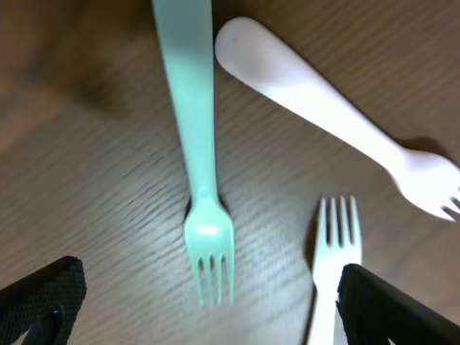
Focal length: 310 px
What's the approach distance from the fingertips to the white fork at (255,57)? 6.2 centimetres
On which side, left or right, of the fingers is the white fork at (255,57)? right
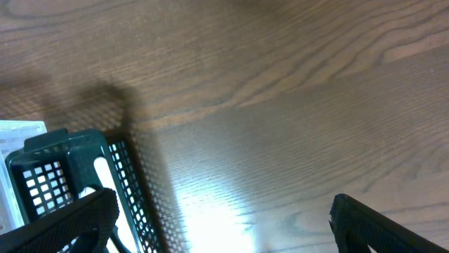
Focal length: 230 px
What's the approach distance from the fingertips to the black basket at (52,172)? 19.0 centimetres
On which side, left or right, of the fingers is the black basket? left
